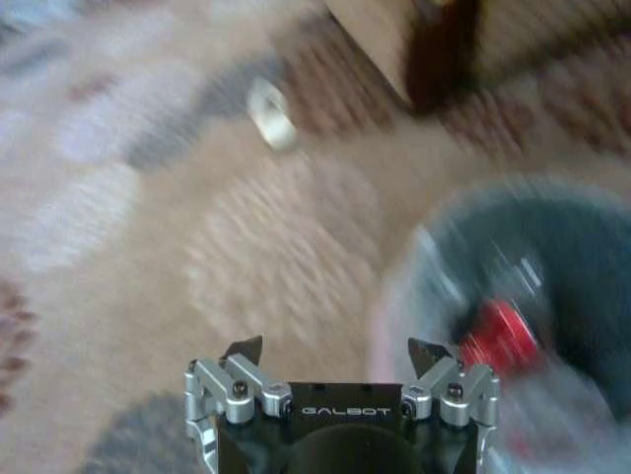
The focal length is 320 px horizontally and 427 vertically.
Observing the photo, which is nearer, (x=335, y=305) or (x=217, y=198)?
(x=335, y=305)

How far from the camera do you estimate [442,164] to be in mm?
725

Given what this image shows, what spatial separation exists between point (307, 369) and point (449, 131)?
1.797 feet

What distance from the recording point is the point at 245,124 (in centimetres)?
97.6

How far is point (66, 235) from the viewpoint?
0.85 meters

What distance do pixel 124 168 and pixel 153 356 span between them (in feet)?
1.86

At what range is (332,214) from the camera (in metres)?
0.71

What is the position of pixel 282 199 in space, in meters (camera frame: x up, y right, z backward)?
(0.071, -0.089, -0.768)

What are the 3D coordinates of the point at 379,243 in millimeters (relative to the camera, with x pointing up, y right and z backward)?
(-6, 120, -647)

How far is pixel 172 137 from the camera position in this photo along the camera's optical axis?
3.339ft

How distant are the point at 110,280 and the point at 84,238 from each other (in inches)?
7.12

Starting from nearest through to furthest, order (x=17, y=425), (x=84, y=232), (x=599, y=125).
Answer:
1. (x=17, y=425)
2. (x=599, y=125)
3. (x=84, y=232)

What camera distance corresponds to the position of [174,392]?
0.56 metres

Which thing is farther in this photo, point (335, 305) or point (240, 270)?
point (240, 270)

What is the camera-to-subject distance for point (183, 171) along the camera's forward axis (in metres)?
0.91

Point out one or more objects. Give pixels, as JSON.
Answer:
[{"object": "bin", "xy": [582, 258]}]

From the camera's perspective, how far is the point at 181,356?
606 mm

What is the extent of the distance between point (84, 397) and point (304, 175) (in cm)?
56.3
